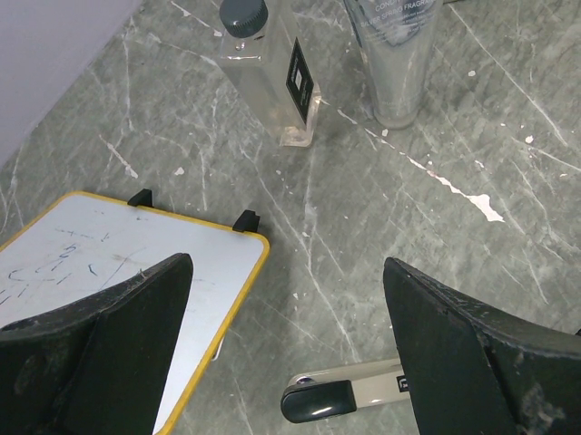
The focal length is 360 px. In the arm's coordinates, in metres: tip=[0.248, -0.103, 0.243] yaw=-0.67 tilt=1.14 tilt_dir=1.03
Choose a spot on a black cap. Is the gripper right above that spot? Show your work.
Black cap: at (242, 17)
Going straight down, the gripper lands at: (353, 293)
Offset right in the picture ≈ -0.054 m
Offset up in the picture ≈ 0.191 m
Picture right, in the arm's axes = (cos(yaw), sin(yaw)) = (cos(-0.67), sin(-0.67)) = (0.784, -0.621)
Picture up, in the arm's axes = (-sin(yaw), cos(yaw)) = (0.621, 0.784)
Move = offset right · picture right + offset up · picture up = -0.054 · (0.784, -0.621) + 0.191 · (0.621, 0.784) = (0.076, 0.183) m
Target = tip + move = (0.248, -0.103) + (0.076, 0.183) = (0.324, 0.080) m
Distance to move = √(0.076² + 0.183²) = 0.198 m
Lined up (within 0.02 m)? 0.198 ≥ 0.02, so no
